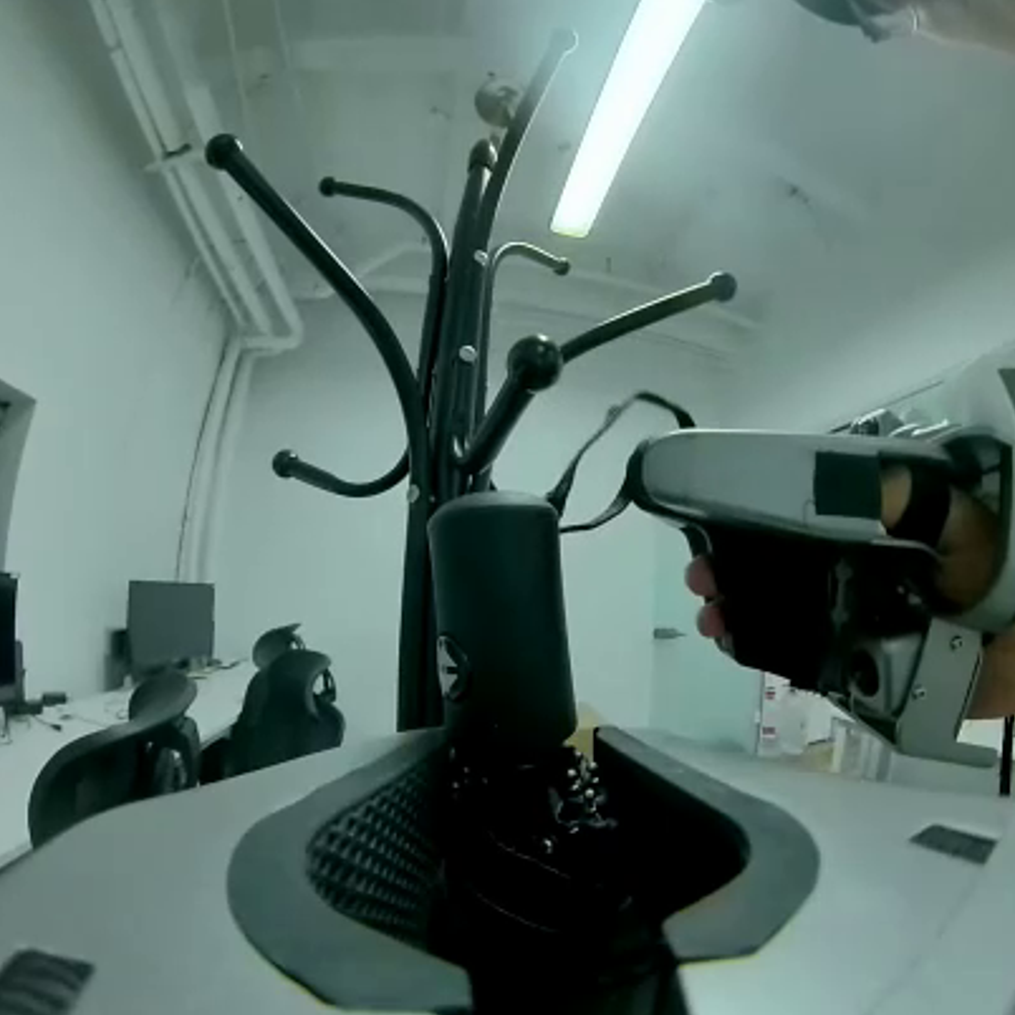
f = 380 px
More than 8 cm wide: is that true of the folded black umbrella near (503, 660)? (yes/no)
No

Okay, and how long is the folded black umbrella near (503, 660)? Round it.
Maybe 6 cm.

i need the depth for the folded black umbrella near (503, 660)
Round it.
9 cm from the camera.

